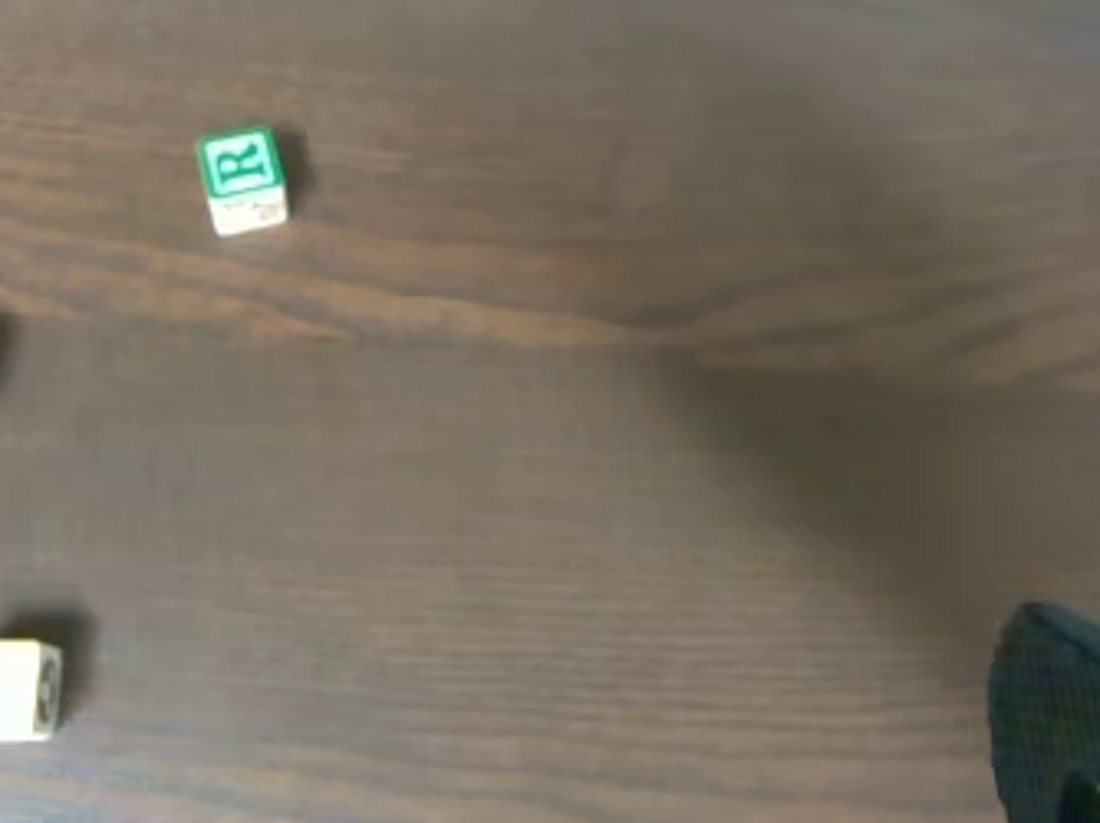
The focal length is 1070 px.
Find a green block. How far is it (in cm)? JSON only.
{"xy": [242, 159], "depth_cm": 42.5}
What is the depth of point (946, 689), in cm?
39.8
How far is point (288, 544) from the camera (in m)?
0.397
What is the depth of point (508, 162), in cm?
47.0
